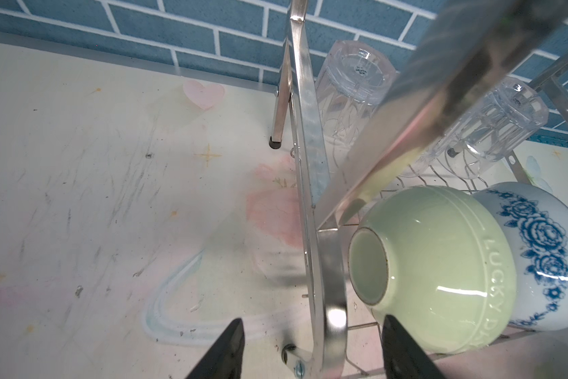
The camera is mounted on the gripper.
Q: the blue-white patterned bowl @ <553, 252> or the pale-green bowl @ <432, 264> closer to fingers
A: the pale-green bowl
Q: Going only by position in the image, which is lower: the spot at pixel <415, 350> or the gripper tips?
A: the spot at pixel <415, 350>
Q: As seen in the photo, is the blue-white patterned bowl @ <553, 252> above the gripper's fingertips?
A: yes
